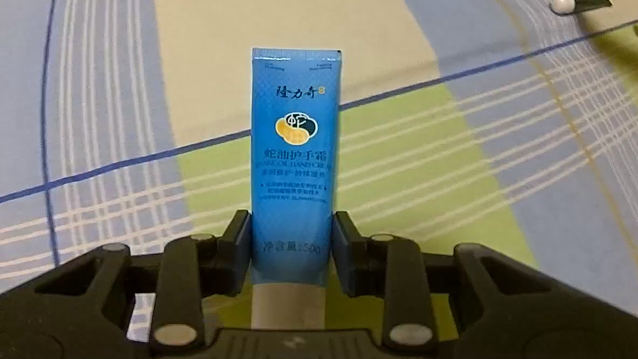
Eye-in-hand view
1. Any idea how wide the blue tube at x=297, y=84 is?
1 inch
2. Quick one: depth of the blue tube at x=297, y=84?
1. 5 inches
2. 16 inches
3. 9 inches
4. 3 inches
1.
